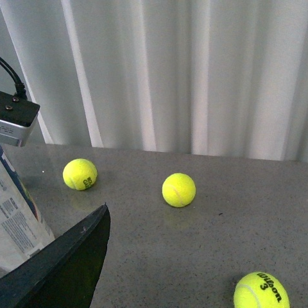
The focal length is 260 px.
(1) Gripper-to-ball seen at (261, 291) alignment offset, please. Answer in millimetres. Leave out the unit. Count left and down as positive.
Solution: (-77, 227)
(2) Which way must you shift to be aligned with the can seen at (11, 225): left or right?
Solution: left
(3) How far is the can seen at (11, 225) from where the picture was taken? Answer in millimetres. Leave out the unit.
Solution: 312
